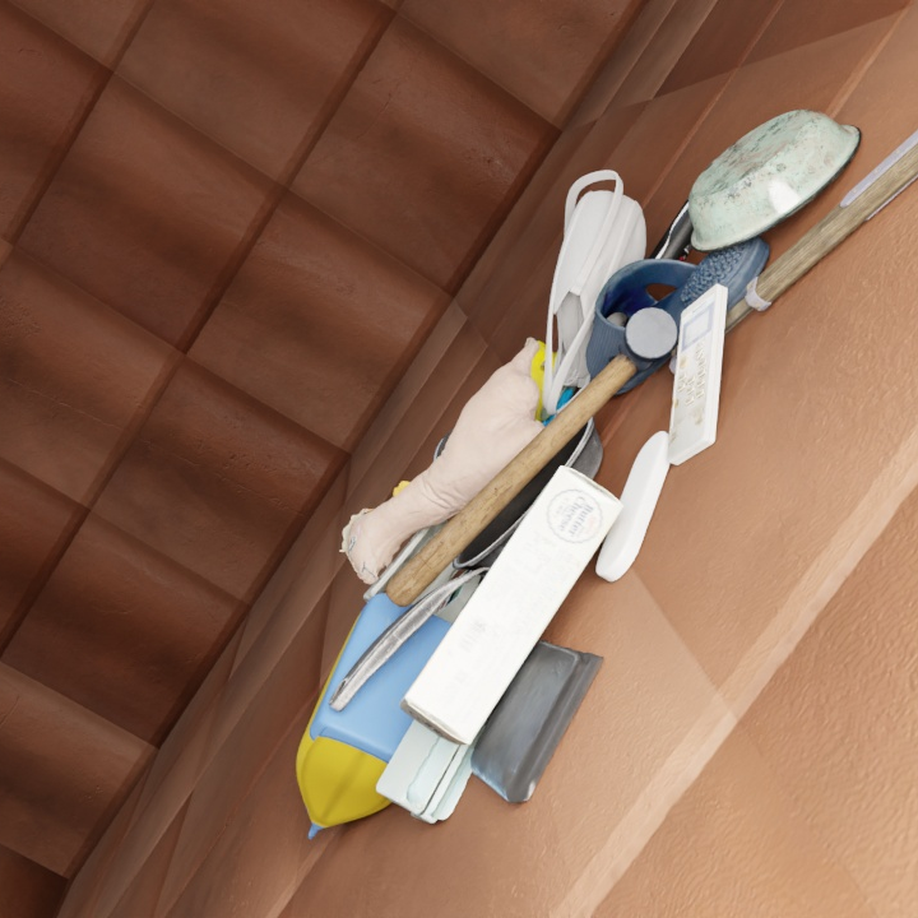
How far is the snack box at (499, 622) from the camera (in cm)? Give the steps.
Edges: (597, 484), (432, 730)
True size across the view ≈ 22.0 cm
Apparent size = √((597 - 432)² + (730 - 484)²) = 296 px
Focal length ≈ 1170 px
Distance = focal length · true size / apparent size = 1170 · 22.0 / 296 = 87.0 cm
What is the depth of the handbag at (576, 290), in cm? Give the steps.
Edges: (597, 170), (556, 412)
True size across the view ≈ 24.5 cm
Apparent size = √((597 - 556)² + (412 - 170)²) = 245 px
Distance = focal length · true size / apparent size = 1170 · 24.5 / 245 = 117.0 cm
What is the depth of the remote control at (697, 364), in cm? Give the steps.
Edges: (703, 294), (688, 460)
True size across the view ≈ 12.6 cm
Apparent size = √((703 - 688)² + (460 - 294)²) = 167 px
Distance = focal length · true size / apparent size = 1170 · 12.6 / 167 = 88.3 cm
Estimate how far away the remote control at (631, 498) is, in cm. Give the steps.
Edges: (664, 431), (607, 582)
True size across the view ≈ 12.2 cm
Apparent size = √((664 - 607)² + (582 - 431)²) = 161 px
Distance = focal length · true size / apparent size = 1170 · 12.2 / 161 = 88.7 cm
